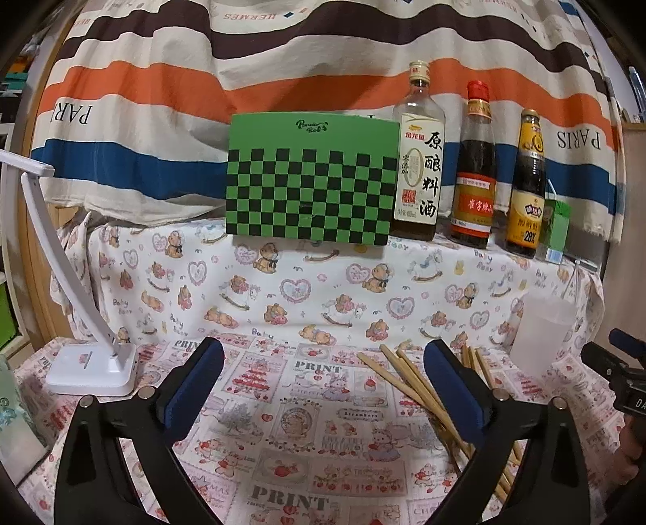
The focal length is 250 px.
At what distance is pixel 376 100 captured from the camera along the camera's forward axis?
0.320 meters

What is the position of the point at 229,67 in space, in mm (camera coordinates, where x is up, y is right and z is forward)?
(287, -131, 246)

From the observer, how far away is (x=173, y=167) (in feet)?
0.887

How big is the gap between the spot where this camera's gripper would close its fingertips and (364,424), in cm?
12.9

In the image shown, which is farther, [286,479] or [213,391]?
[213,391]

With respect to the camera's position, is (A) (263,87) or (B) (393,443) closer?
(B) (393,443)

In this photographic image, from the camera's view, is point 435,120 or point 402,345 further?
point 402,345

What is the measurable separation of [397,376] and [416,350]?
6.8 cm

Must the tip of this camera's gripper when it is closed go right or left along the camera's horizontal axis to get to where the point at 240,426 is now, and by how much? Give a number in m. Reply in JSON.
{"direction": "left", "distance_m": 0.070}

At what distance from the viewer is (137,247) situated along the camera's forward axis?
28.4cm

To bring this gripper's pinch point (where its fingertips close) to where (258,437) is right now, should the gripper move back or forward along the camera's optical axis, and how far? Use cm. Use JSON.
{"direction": "forward", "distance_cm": 3.8}

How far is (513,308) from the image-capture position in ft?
0.963

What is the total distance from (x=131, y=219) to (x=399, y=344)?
1.337ft

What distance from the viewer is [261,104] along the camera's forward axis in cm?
27.0

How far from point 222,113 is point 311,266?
0.783ft

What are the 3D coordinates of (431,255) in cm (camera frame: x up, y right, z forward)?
(1.6, 13.0, 27.5)

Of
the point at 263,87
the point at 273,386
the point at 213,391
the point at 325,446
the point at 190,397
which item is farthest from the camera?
the point at 263,87

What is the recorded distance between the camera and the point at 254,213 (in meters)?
0.244

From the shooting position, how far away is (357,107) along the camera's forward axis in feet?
1.078

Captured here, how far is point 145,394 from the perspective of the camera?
61mm

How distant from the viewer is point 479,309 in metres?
0.297

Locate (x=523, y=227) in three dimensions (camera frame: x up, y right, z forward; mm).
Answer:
(62, 303, 277)

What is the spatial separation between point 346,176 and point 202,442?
0.274m

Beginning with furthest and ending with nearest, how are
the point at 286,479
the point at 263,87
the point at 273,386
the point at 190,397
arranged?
1. the point at 263,87
2. the point at 273,386
3. the point at 286,479
4. the point at 190,397

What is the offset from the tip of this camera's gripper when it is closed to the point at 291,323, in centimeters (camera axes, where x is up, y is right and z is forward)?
(-3.4, -3.7, 17.6)

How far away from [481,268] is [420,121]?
0.204m

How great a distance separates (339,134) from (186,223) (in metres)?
0.231
